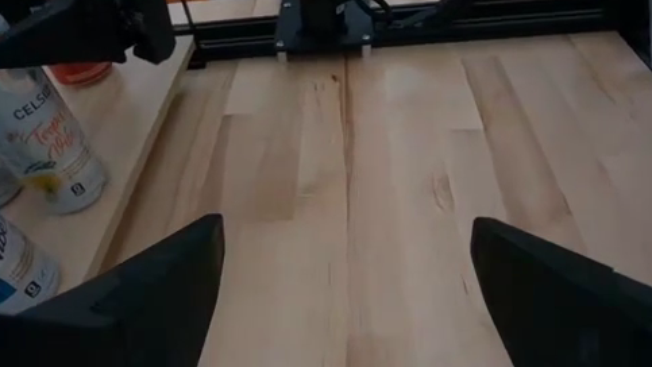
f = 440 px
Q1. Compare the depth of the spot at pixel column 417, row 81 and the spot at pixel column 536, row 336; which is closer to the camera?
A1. The spot at pixel column 536, row 336

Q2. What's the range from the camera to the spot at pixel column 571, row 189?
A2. 37.8 centimeters

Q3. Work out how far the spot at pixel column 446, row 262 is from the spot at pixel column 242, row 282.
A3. 16.1 centimeters

